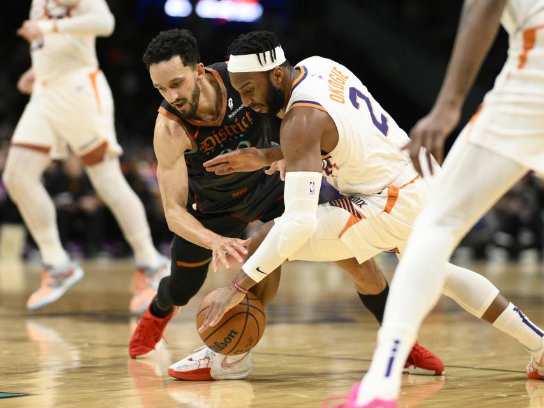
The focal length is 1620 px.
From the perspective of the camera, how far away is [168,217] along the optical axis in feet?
25.9

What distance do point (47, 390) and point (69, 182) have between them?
21076mm

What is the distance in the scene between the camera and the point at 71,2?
13.2 m

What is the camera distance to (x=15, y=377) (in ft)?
23.2

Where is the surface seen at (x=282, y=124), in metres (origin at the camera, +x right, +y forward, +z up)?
(0.05, 6.80, 0.33)

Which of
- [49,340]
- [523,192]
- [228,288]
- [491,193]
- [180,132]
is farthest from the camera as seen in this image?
[523,192]

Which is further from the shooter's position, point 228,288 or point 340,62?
point 340,62

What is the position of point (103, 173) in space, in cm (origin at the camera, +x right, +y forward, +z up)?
(-138, 1328, 25)

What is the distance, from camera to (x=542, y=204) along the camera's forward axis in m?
31.6

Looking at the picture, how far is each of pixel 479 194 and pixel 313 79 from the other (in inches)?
102

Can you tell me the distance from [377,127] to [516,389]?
1609 millimetres

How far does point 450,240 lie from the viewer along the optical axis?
4.82m

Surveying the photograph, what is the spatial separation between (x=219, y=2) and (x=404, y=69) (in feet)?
19.7

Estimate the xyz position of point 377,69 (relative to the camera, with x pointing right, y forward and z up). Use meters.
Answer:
(2.96, 45.58, 3.78)

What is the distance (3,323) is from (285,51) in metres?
31.0

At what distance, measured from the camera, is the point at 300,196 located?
662 centimetres

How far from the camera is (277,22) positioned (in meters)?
43.9

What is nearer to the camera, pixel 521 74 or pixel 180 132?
pixel 521 74

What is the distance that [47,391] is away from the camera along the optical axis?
6403 mm

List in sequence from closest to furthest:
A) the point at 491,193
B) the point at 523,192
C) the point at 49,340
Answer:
the point at 491,193, the point at 49,340, the point at 523,192

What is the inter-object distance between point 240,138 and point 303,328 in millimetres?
2644

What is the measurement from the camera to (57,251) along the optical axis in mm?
13181

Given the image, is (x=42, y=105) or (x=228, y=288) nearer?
(x=228, y=288)
